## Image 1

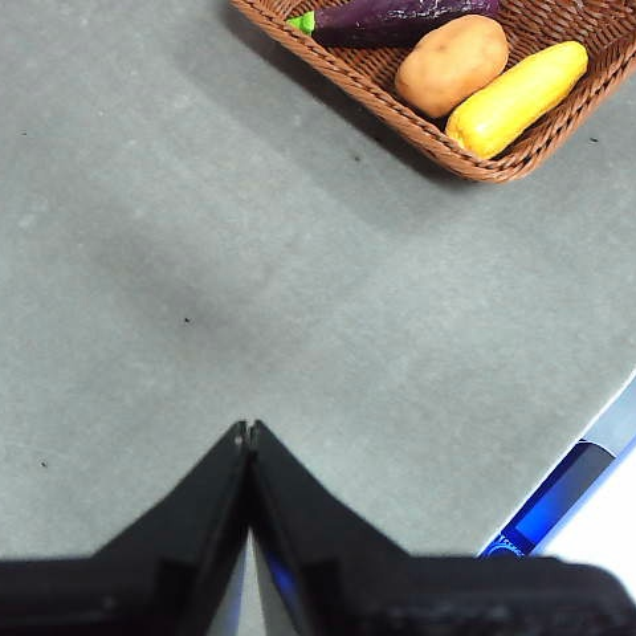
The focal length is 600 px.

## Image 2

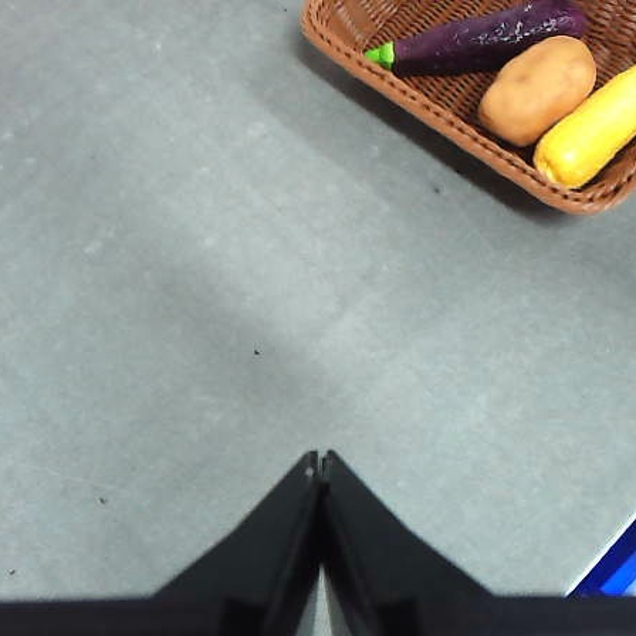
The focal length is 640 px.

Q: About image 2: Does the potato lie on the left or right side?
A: Right
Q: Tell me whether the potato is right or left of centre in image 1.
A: Right
